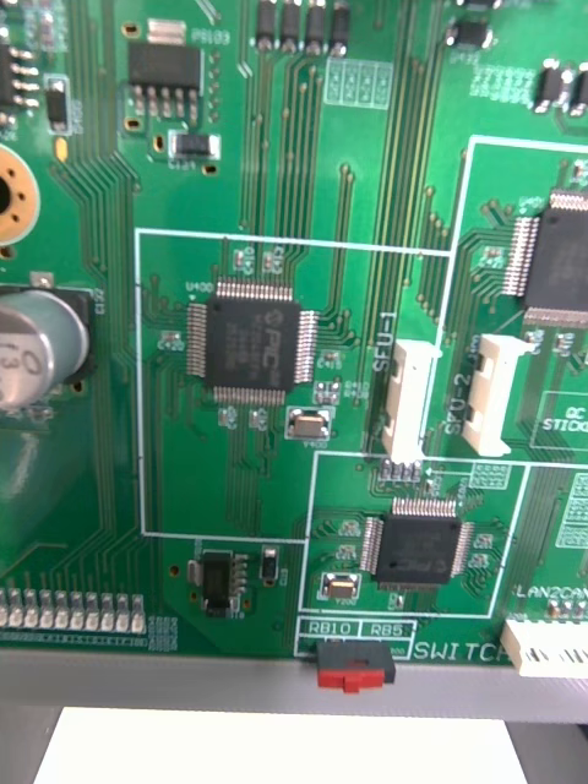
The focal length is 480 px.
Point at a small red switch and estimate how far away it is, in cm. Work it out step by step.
Position in the image: (357, 668)
Opposite edges: (317, 667), (395, 667)
Size in the image = 395 - 317 = 78 px
Real size ≈ 1.0 cm
Distance from the camera = focal length * real size / size in the image = 480 * 1.0 / 78 = 6.2 cm
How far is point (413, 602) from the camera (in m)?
0.07
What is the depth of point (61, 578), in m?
0.06
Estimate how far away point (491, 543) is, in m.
0.06
